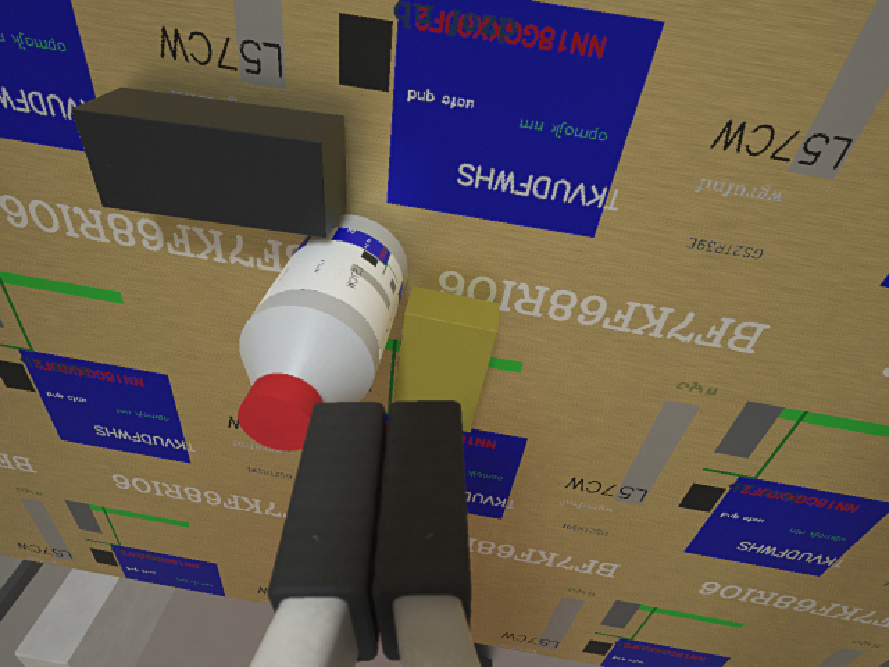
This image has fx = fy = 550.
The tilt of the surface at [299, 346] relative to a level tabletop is 55°.
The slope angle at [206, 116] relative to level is 90°.
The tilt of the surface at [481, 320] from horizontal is 89°.
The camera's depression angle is 52°.
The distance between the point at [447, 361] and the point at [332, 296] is 9.4 cm.
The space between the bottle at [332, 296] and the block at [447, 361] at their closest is 0.4 cm.
